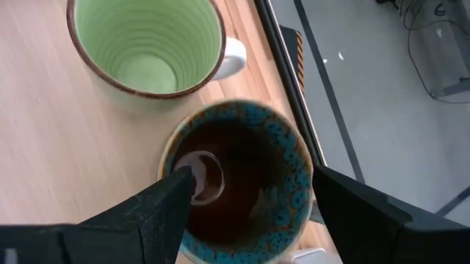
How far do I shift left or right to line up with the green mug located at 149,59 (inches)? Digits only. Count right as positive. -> -4
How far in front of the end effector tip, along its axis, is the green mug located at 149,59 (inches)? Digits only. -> 6
